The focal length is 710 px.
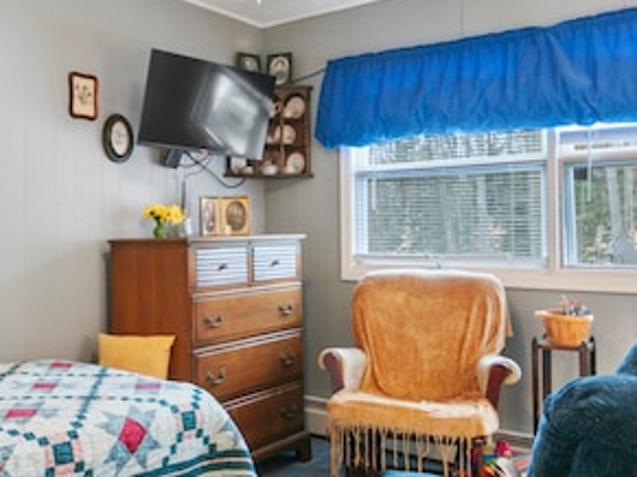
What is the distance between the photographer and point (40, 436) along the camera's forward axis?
2.07 m

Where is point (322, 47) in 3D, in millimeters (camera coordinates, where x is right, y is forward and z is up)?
(16, 4411, 1199)

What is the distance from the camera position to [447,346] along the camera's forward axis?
3.55m

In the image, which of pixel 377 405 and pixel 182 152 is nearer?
pixel 377 405

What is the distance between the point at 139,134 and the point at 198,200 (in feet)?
2.30

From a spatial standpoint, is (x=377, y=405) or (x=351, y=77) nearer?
(x=377, y=405)

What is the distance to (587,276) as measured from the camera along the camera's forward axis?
12.0 ft

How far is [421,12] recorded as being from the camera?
13.3 feet

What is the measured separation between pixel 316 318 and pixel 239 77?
155 cm

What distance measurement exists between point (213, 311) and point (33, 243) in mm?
916

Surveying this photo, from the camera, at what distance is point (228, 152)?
390 cm

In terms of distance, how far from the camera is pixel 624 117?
3.44m

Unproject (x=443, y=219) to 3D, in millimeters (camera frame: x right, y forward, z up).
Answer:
(687, 4165, 115)

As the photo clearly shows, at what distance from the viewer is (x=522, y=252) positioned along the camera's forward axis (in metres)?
3.92

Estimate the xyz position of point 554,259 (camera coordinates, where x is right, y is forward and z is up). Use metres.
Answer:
(1.16, 3.76, -0.09)

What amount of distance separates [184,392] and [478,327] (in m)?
1.53

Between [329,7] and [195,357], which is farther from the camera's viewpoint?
[329,7]

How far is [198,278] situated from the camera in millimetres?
3321

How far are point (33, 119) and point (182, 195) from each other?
3.40ft

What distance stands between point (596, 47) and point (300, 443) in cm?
251

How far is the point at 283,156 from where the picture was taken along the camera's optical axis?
4.47 metres
